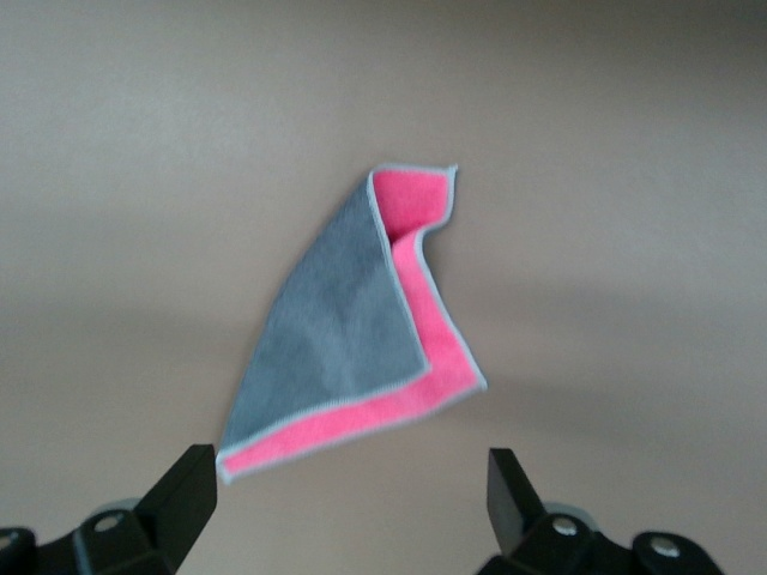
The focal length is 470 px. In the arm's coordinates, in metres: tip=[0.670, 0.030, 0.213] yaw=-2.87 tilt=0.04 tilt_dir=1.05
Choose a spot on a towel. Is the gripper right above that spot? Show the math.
Towel: at (348, 330)
Spot straight below the gripper: (378, 329)
Error right in the picture ≈ -0.023 m
Error up in the picture ≈ -0.001 m
Picture right, in the arm's axes = (cos(yaw), sin(yaw)) = (cos(-2.87), sin(-2.87)) = (-0.963, -0.268)
Picture up, in the arm's axes = (-sin(yaw), cos(yaw)) = (0.268, -0.963)
Move = error right * picture right + error up * picture up = -0.023 * (-0.963, -0.268) + (-0.001) * (0.268, -0.963) = (0.022, 0.007) m
Target = tip + move = (0.670, 0.030) + (0.022, 0.007) = (0.692, 0.037) m
Length of the move = sqrt(0.022^2 + 0.007^2) = 0.023 m
Lined up (within 0.02 m)? 0.023 >= 0.02, so no
